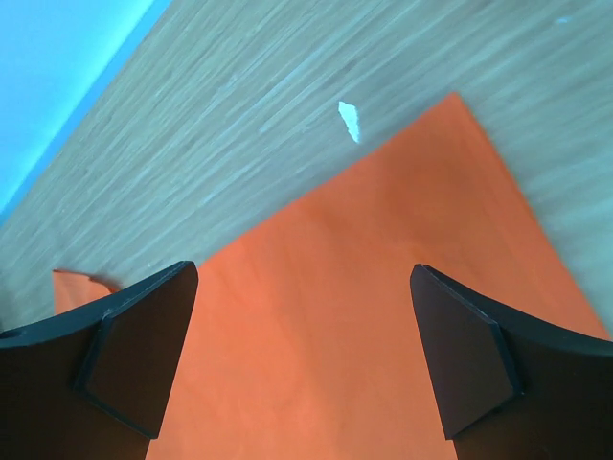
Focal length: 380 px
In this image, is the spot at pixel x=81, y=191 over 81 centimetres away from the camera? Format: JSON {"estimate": false}
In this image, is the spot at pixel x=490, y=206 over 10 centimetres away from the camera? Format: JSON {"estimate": true}
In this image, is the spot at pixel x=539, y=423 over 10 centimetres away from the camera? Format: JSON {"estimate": false}
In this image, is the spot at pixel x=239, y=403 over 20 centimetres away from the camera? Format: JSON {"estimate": true}
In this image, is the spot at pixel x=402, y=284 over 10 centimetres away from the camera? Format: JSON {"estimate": true}
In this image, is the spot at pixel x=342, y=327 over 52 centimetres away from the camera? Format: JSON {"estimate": false}
